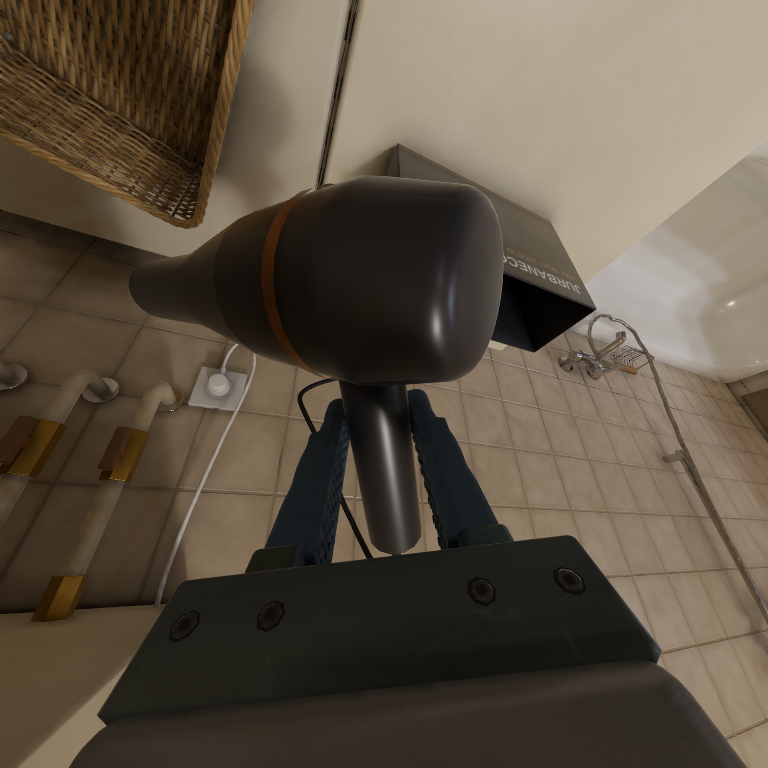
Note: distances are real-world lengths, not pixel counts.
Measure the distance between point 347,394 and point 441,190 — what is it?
85 millimetres

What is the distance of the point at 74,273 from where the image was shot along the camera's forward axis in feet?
1.831

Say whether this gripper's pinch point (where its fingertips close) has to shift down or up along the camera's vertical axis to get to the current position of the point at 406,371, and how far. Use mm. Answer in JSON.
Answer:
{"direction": "up", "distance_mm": 18}

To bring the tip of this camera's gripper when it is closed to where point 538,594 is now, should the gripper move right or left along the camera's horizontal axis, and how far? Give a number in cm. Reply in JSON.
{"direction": "right", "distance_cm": 2.9}

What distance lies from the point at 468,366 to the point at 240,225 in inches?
4.30

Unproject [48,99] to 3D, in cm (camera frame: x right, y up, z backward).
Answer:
(-38.9, 33.0, -32.8)

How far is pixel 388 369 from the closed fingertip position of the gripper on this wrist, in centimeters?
7.5

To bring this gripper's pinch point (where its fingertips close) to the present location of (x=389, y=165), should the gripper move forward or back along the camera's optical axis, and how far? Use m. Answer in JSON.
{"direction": "forward", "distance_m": 0.257}

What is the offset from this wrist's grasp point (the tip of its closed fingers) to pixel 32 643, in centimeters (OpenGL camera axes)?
(-27.9, -19.5, -6.0)

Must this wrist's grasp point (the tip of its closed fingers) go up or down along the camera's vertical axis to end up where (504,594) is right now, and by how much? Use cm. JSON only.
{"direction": "down", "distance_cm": 2.2}

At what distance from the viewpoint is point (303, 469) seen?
0.104 meters

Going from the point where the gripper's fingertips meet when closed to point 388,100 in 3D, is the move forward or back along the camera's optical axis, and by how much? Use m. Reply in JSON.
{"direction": "forward", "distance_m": 0.199}

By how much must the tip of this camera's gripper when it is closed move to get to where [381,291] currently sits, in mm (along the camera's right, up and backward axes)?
(3, 39, 89)

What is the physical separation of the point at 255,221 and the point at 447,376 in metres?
0.096

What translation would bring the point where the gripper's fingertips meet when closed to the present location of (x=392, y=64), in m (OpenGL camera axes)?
(0.014, 0.397, -0.172)

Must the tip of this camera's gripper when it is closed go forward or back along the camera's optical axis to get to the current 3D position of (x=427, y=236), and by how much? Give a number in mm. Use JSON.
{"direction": "back", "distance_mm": 95}

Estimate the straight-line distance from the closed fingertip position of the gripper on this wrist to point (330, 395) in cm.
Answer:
49.3

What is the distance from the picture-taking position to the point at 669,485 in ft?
3.224

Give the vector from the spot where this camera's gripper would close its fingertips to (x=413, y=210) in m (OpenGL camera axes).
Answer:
(0.011, 0.060, 0.092)

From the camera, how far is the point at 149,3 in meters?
0.297
